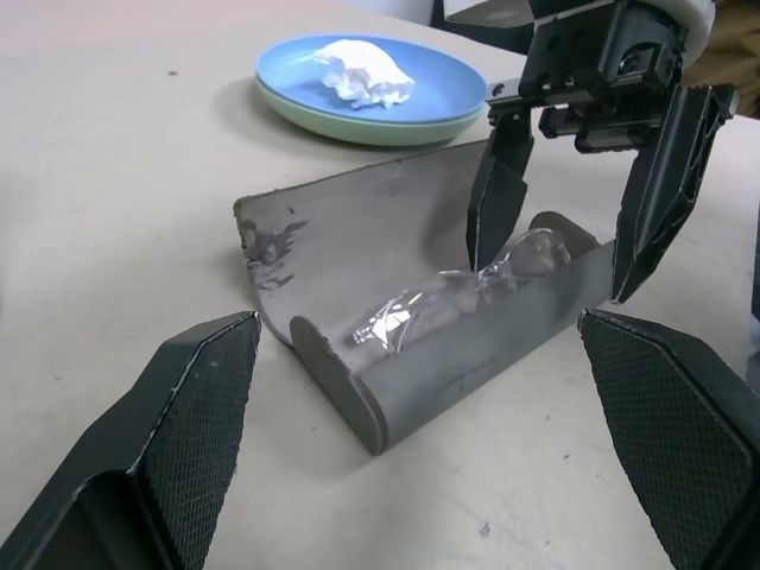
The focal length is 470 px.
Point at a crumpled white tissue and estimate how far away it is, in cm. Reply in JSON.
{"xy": [354, 71], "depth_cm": 34.8}
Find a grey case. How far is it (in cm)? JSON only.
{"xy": [392, 296], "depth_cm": 20.4}
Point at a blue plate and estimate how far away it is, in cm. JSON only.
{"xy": [296, 65], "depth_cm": 39.9}
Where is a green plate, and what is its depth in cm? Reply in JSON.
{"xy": [355, 130], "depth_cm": 30.6}
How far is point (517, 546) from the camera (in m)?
0.135
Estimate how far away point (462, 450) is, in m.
0.157
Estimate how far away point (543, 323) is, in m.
0.186
